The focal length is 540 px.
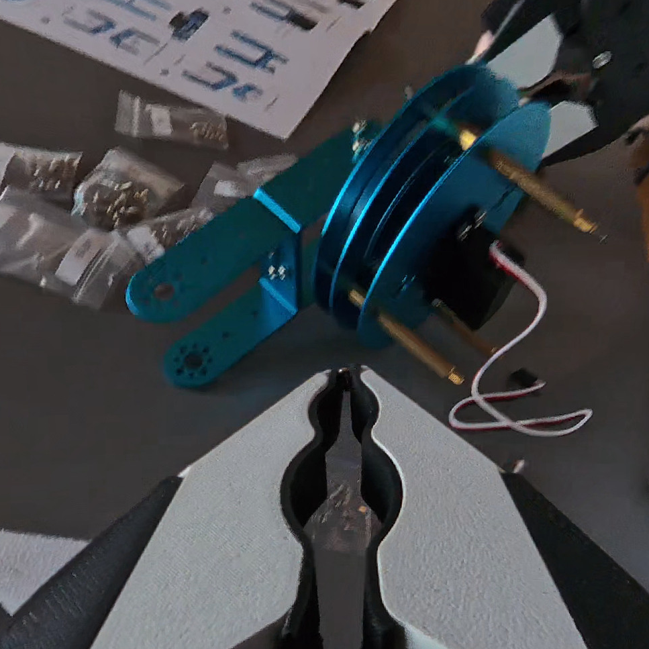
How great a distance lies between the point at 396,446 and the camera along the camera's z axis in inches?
3.92

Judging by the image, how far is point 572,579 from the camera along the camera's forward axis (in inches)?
2.71

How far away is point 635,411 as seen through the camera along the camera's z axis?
0.948ft

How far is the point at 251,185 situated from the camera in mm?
345

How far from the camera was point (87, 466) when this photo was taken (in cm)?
20.4

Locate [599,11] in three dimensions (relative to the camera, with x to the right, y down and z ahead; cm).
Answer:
(13.8, -15.0, 29.6)

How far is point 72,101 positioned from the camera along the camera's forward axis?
0.360 meters

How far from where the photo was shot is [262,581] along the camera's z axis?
0.071 m

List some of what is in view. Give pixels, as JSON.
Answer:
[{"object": "blue metal disc assembly", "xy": [403, 224]}, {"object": "red-white wire", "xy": [516, 425]}]

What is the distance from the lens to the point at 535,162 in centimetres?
25.3

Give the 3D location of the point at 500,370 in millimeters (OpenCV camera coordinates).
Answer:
(95, 27, 288)
